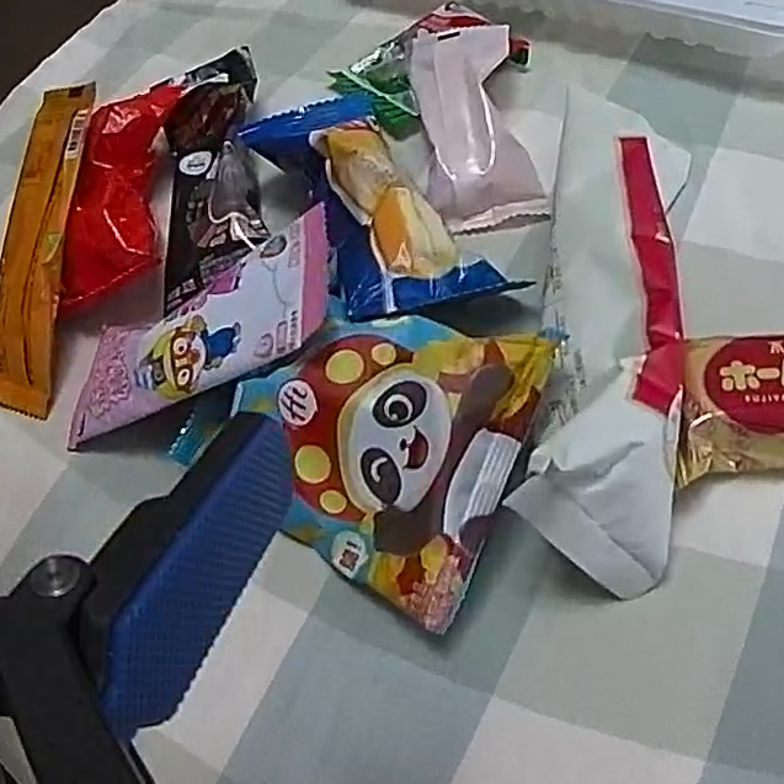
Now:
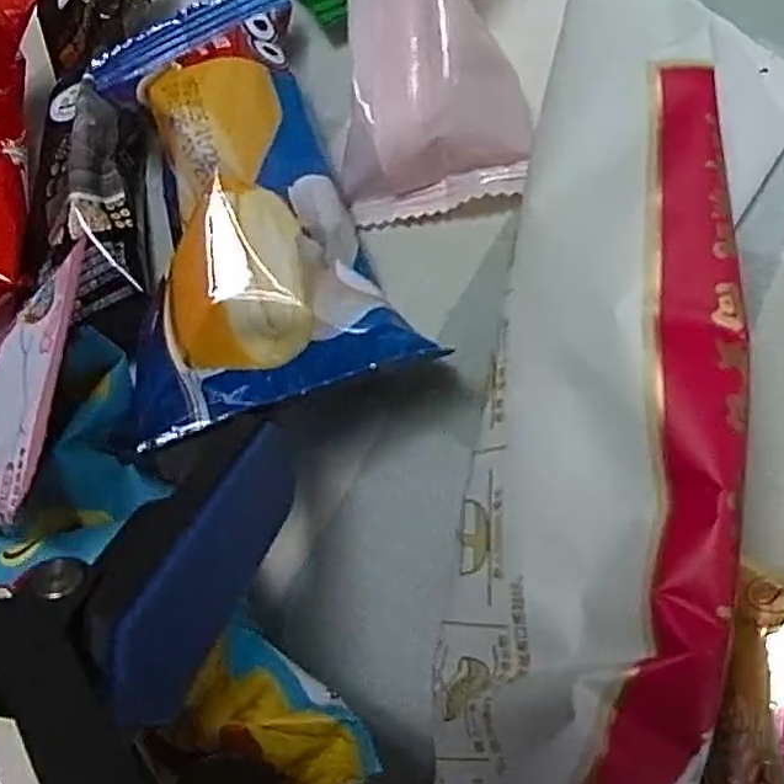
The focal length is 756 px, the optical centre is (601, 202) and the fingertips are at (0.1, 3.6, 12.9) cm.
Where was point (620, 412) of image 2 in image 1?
[620, 270]
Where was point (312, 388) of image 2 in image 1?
[454, 290]
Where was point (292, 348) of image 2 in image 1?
[443, 270]
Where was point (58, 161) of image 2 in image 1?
[194, 200]
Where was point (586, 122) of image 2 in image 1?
[585, 162]
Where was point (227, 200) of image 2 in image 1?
[396, 196]
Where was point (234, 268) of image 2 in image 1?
[415, 223]
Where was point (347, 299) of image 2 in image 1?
[464, 254]
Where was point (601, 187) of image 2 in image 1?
[598, 185]
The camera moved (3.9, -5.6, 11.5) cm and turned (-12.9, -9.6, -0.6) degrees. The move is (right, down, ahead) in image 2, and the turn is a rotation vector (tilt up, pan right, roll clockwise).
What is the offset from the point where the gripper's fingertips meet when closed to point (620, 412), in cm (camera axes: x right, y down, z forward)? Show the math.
Match in image 1: (620, 270)
Lens distortion: small
With the camera's turn undone = (620, 270) rotated by (12.9, 9.6, 0.6) degrees = (750, 99)
Parallax in y = 99 − 412 = -313 px
Pixels from centre = 99 − 202 = -103 px
Depth = (focal length × move down − pixels from centre × move ahead) ÷ parallax = (756 × (-5.6) − (-103) × 11.5) ÷ (-313) = (-4233.6 − (-1184.5)) ÷ (-313) = -3049.1 ÷ (-313) = 9.7 cm
Right of the camera = (x − centre x) × depth ÷ focal length = (620 − 601) × 9.7 ÷ 756 = 0.2 cm
Down from the camera = (y − centre y) × depth ÷ focal length = (412 − 202) × 9.7 ÷ 756 = 2.7 cm
Offset = (right, down, depth) − fingertips = (0.2, 2.7, 9.7) − (0.1, 3.6, 12.9) = (0.1, -0.9, -3.2) cm
Between the fingers? maybe
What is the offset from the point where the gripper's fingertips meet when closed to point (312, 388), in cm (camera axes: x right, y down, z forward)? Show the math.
Match in image 1: (454, 290)
Lens distortion: significant, but it mostly cancels in the depth
With the camera's turn undone = (454, 290) rotated by (12.9, 9.6, 0.6) degrees = (583, 118)
Parallax in x = 583 − 312 = 271 px
Pixels from centre = 583 − 601 = -18 px
Depth = (focal length × move right − pixels from centre × move ahead) ÷ parallax = (756 × 3.9 − (-18) × 11.5) ÷ 271 = (2948.4 − (-207)) ÷ 271 = 3155.4 ÷ 271 = 11.6 cm
Right of the camera ≈ -4.8 cm
Down from the camera ≈ 3.1 cm
Offset = (right, down, depth) − fingertips = (-4.8, 3.1, 11.6) − (0.1, 3.6, 12.9) = (-4.9, -0.5, -1.3) cm
Between the fingers? maybe
